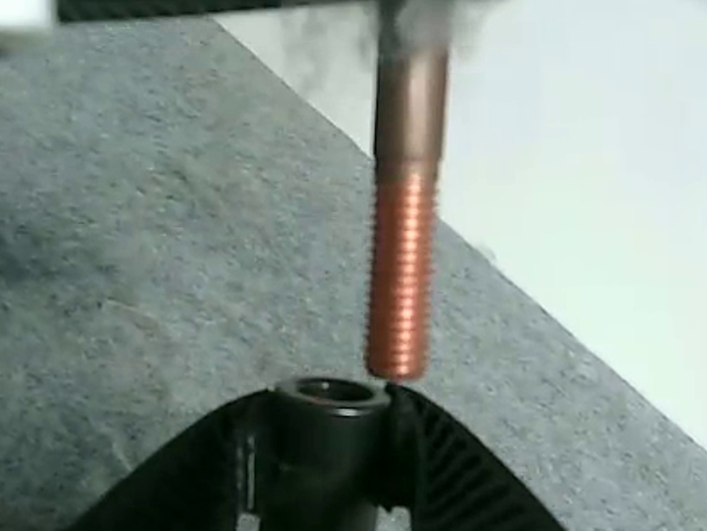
[INFO] the dark sleeve at (321, 509) distance from viewpoint: 4.3 inches
[INFO] the point at (472, 82) camera depth: 18.9 inches
[INFO] range to the point at (107, 358): 10.9 inches
[INFO] farther of the point at (582, 216) and the point at (285, 423): The point at (582, 216)
[INFO] camera depth of the point at (55, 355): 10.5 inches
[INFO] closest between the point at (34, 224) and the point at (339, 314): The point at (34, 224)
